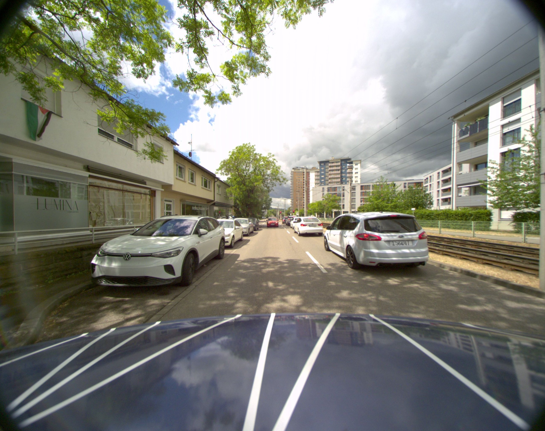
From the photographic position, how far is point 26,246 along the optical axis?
22.0 ft

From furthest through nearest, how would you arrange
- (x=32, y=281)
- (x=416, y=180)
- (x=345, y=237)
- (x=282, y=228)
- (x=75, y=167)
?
(x=416, y=180) → (x=282, y=228) → (x=75, y=167) → (x=345, y=237) → (x=32, y=281)

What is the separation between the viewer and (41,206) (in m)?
6.73

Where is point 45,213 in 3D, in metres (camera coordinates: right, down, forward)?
(-8.23, -0.13, 6.90)

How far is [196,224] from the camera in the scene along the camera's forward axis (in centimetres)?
551

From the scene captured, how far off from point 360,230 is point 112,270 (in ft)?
18.4

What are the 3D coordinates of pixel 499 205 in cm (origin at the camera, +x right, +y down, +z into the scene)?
(1753, -95, 1487)

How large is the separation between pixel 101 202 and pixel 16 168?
304 cm

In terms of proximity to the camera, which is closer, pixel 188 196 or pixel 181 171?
pixel 181 171

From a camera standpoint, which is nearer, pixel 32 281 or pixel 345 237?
pixel 32 281

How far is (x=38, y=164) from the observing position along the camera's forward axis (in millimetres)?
6903

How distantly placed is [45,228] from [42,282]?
4647 mm

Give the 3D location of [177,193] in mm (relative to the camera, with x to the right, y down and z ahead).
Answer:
(-7795, -1972, 15610)

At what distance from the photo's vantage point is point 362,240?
4876 mm

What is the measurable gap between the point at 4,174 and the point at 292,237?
1419cm

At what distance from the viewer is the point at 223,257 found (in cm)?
760

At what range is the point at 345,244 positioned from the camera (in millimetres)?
5754

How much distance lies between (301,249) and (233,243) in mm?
3526

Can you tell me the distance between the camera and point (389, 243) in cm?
456

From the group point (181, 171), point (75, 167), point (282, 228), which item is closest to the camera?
point (75, 167)

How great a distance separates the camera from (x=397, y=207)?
29.0 metres

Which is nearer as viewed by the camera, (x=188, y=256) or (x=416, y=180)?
(x=188, y=256)

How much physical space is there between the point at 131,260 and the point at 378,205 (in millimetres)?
30688
